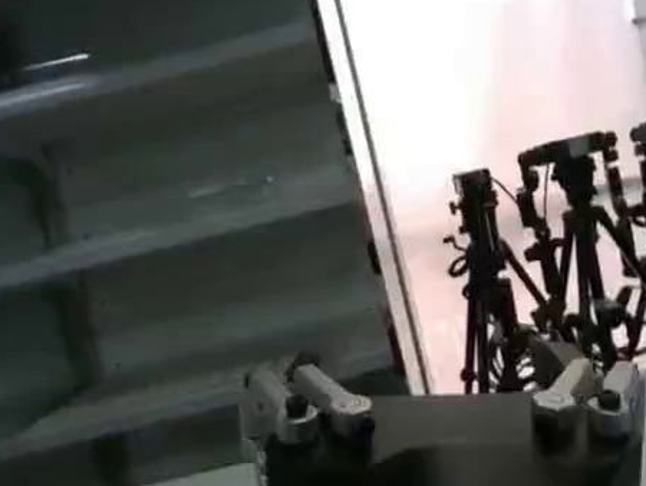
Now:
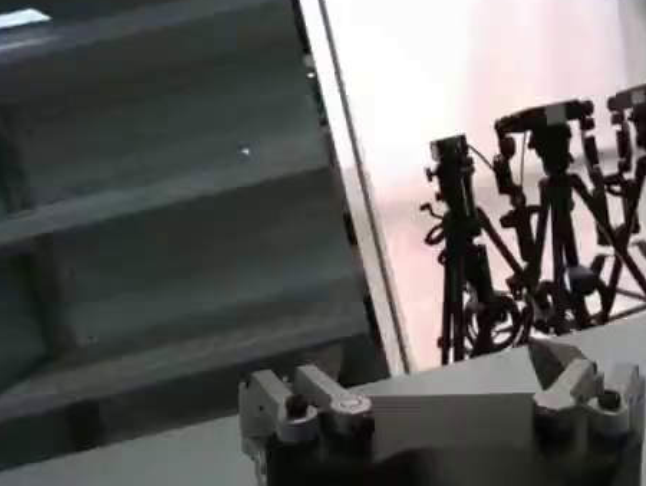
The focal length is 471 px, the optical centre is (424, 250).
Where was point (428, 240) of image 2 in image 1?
[451, 272]
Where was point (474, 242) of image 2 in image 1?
[498, 275]
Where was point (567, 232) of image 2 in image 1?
[592, 264]
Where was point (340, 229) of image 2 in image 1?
[365, 259]
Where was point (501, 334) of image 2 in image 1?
[526, 368]
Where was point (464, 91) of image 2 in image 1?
[486, 124]
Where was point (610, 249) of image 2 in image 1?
[637, 281]
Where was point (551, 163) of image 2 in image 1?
[575, 195]
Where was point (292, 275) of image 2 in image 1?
[316, 307]
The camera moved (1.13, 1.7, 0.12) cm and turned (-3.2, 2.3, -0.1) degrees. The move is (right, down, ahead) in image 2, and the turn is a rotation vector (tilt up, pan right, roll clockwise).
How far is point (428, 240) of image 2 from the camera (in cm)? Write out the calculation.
Same point in image 1: (451, 272)
Lens distortion: small
Without the rotation = (451, 272) rotated by (3.2, -2.3, 0.1) degrees = (432, 246)
Disparity in y = 246 - 240 = 6 px, too small to triangulate
Estimated depth: about 133.3 cm
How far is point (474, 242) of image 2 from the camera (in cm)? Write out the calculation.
Same point in image 1: (498, 275)
Lens distortion: small
Without the rotation = (498, 275) rotated by (3.2, -2.3, 0.1) degrees = (479, 249)
Disparity in y = 249 - 242 = 7 px, too small to triangulate
Estimated depth: about 105.7 cm
